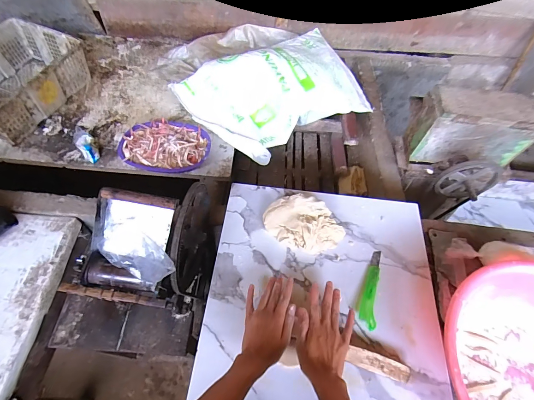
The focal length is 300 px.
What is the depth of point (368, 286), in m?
0.67
